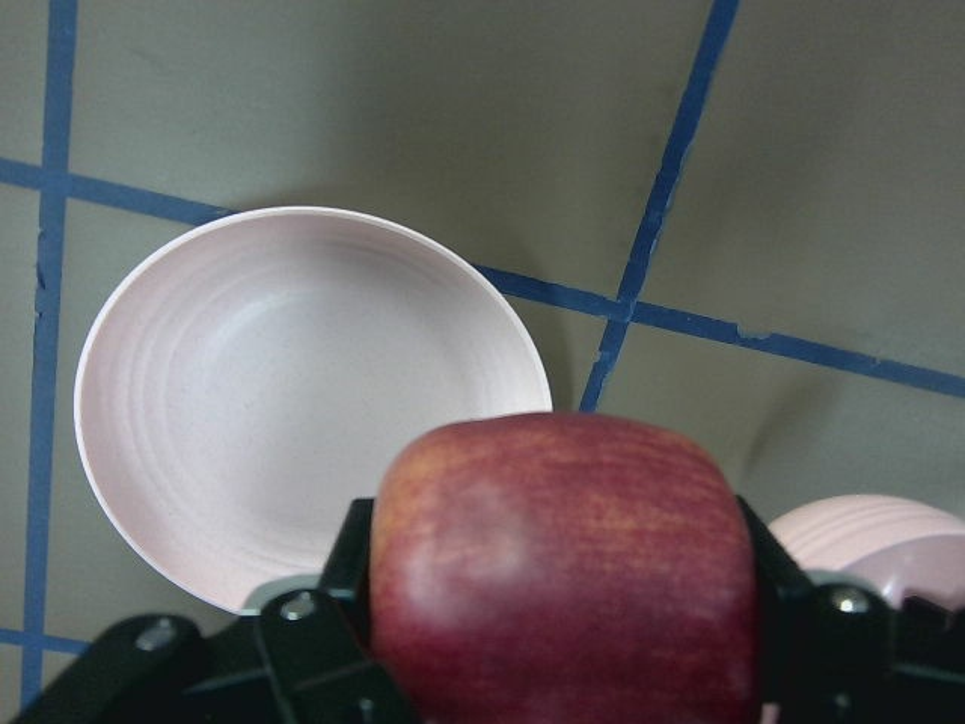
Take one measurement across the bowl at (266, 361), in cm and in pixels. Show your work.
Real size ≈ 18.6 cm
Edge pixels: (102, 506), (456, 257)
Size in pixels = √((456 − 102)² + (506 − 257)²) = 433 px
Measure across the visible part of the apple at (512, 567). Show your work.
Real size ≈ 6.5 cm
Edge pixels: (370, 567), (753, 567)
Size in pixels = 753 − 370 = 383 px
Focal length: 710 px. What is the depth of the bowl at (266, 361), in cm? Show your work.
Distance = focal length × real size / size in pixels = 710 × 18.6 / 433 = 30.5 cm
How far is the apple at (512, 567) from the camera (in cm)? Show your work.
Distance = focal length × real size / size in pixels = 710 × 6.5 / 383 = 12.0 cm
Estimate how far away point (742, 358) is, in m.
0.326
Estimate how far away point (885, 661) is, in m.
0.094
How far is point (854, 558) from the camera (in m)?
0.262
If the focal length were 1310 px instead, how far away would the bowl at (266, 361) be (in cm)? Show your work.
Distance = focal length × real size / size in pixels = 1310 × 18.6 / 433 = 56.3 cm
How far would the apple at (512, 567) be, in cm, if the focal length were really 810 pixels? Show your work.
Distance = focal length × real size / size in pixels = 810 × 6.5 / 383 = 13.7 cm
